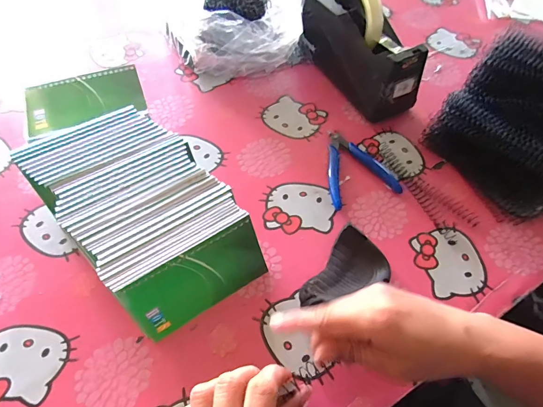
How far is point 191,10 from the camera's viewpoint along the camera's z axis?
0.646 metres

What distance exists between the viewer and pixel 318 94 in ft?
1.724

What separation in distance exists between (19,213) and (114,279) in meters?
0.203

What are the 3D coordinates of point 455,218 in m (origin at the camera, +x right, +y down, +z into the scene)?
(0.214, 0.019, 0.408)

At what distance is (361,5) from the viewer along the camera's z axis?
1.481ft

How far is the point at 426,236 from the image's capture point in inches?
15.59

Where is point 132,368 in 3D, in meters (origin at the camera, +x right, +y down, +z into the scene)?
(-0.129, 0.154, 0.322)

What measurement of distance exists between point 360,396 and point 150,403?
188mm

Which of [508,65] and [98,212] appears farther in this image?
[508,65]

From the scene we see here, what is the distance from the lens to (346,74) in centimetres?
48.8

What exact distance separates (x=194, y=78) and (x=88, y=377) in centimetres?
41.3

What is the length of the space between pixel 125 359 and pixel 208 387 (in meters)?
0.139

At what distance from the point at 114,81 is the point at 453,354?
452 millimetres

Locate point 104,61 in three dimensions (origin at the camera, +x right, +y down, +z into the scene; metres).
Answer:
(-0.257, -0.218, 0.561)

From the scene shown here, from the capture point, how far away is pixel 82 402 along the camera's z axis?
306 millimetres

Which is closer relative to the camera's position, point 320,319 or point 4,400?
point 320,319

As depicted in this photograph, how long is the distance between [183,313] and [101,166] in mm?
169

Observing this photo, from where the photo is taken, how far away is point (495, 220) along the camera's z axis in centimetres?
40.9

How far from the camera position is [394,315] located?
228 mm

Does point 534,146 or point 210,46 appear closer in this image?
point 534,146

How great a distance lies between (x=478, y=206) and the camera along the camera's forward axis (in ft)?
1.366

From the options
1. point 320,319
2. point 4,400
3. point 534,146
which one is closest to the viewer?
point 320,319

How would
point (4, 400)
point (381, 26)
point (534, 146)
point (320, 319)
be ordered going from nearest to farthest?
point (320, 319) → point (4, 400) → point (534, 146) → point (381, 26)
